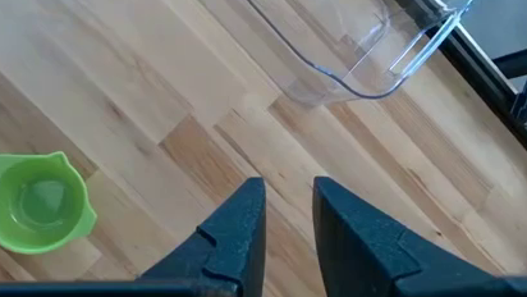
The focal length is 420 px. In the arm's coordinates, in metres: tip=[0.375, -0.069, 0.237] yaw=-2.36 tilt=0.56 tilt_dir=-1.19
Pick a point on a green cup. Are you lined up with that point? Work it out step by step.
Green cup: at (31, 199)
Spot straight below the gripper: (196, 187)
Error right in the image ≈ -0.123 m
Error up in the image ≈ -0.009 m
Image right, in the arm's axes = (cos(yaw), sin(yaw)) = (cos(-2.36), sin(-2.36)) = (-0.710, -0.704)
Image up, in the arm's axes = (-sin(yaw), cos(yaw)) = (0.704, -0.710)
Move = error right × image right + error up × image up = -0.123 × (-0.710, -0.704) + (-0.009) × (0.704, -0.710) = (0.081, 0.093) m
Goal = tip + move = (0.375, -0.069) + (0.081, 0.093) = (0.456, 0.024) m
Distance to move = √(0.081² + 0.093²) = 0.123 m
Lined up (within 0.02 m)? 0.123 ≥ 0.02, so no
